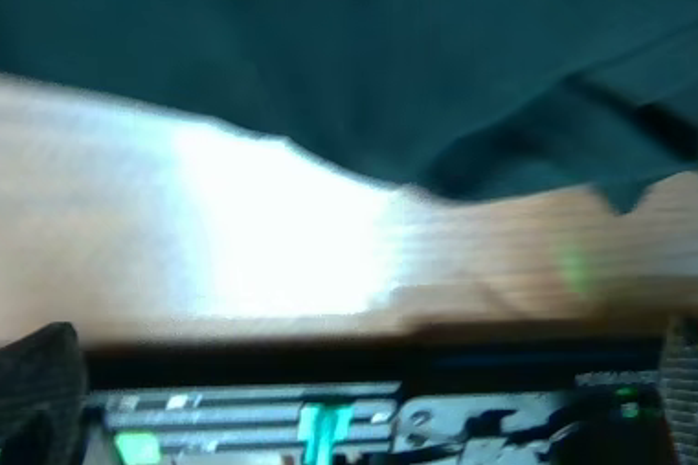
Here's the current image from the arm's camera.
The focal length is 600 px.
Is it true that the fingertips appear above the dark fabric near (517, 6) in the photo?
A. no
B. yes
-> A
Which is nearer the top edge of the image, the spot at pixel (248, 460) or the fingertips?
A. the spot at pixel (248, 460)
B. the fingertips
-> B
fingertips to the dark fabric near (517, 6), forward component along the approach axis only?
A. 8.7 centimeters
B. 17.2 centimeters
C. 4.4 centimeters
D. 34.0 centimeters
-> A
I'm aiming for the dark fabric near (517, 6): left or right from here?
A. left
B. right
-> B
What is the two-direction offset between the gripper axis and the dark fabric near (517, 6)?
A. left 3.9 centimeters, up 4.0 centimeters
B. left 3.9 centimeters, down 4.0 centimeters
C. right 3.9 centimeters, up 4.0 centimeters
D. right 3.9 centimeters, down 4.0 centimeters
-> C
